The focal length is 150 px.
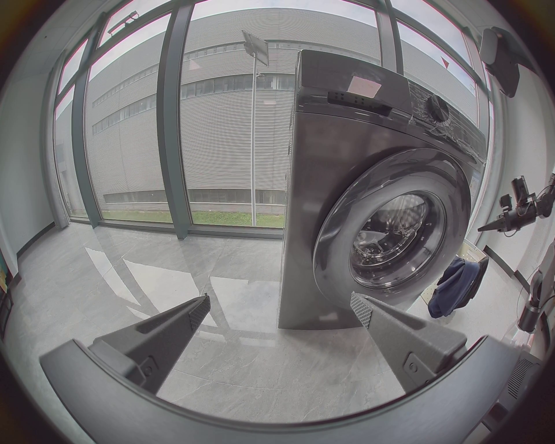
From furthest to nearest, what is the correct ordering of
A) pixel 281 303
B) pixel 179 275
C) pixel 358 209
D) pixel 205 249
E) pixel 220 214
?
pixel 220 214, pixel 205 249, pixel 179 275, pixel 281 303, pixel 358 209

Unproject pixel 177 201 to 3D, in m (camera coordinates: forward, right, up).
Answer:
(0.993, -0.735, 0.147)

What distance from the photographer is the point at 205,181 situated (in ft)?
3.390

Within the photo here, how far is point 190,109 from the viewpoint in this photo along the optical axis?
795 millimetres

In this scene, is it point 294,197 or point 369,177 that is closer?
point 369,177

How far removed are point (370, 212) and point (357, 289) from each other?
24.0 centimetres

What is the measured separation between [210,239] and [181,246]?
0.221 metres

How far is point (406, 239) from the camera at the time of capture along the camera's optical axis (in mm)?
410

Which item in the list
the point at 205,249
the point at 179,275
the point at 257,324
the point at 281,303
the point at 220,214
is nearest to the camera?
the point at 281,303

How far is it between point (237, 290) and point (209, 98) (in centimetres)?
118.8

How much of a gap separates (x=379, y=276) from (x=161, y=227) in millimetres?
1551

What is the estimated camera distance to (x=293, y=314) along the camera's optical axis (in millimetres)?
473

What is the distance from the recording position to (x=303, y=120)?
8.55 inches

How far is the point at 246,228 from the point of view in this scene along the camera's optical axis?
1.188 metres

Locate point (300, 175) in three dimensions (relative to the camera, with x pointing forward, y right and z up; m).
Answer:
(0.264, 0.043, 0.083)

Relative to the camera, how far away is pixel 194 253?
96.0 cm

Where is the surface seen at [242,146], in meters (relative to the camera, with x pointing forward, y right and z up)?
(0.920, -0.225, 0.493)

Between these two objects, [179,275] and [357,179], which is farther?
[179,275]

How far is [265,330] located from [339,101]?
2.466 feet

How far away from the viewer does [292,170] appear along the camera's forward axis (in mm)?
265

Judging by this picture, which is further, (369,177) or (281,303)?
(281,303)

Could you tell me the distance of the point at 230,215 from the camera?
1162 millimetres

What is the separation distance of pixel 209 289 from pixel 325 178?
2.500ft
